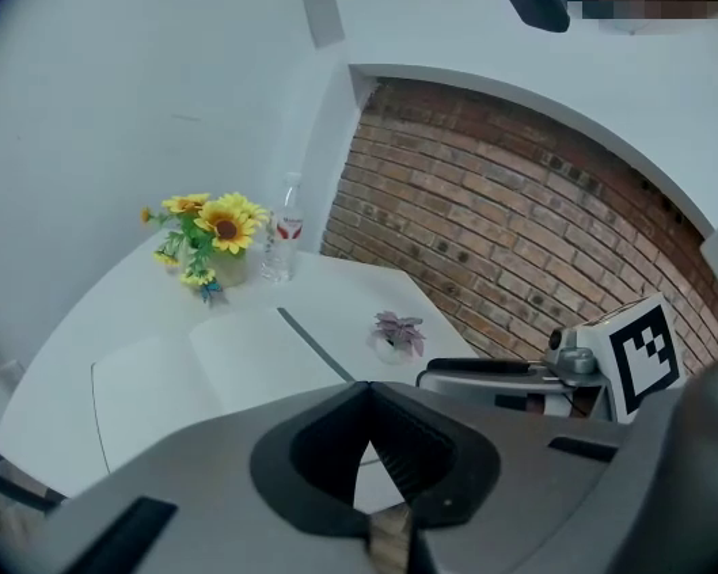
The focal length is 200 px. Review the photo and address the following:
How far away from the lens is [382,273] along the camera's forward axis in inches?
26.17

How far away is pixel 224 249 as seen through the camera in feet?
0.924

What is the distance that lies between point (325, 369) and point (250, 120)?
790 millimetres

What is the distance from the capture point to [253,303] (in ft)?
1.162

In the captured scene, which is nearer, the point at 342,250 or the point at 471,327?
the point at 471,327

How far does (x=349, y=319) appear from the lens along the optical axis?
410 millimetres

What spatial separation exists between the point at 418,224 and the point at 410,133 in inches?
13.51

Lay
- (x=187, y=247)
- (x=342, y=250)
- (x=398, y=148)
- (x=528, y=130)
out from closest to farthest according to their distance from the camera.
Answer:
(x=187, y=247) → (x=528, y=130) → (x=398, y=148) → (x=342, y=250)

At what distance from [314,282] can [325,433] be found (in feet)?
1.399

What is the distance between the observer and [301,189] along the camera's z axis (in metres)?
0.720

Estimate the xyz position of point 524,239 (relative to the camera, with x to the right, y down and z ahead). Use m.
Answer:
(0.516, -0.146, 0.518)

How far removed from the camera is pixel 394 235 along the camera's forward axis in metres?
0.753

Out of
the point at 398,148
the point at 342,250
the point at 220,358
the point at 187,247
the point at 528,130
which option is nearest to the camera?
the point at 220,358

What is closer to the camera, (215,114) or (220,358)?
(220,358)

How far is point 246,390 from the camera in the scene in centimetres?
22.3

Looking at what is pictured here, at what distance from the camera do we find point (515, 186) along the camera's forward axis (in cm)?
49.4

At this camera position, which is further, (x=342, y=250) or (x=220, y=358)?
(x=342, y=250)

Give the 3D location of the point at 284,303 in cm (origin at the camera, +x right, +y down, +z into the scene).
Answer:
(-14.4, 3.2, 38.6)

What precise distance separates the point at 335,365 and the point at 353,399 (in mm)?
223

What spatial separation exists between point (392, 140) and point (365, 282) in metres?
0.558

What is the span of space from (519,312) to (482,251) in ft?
0.806

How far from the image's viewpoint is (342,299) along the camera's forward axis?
46.3 centimetres

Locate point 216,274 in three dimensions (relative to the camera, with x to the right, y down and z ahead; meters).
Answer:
(-0.249, -0.019, 0.322)
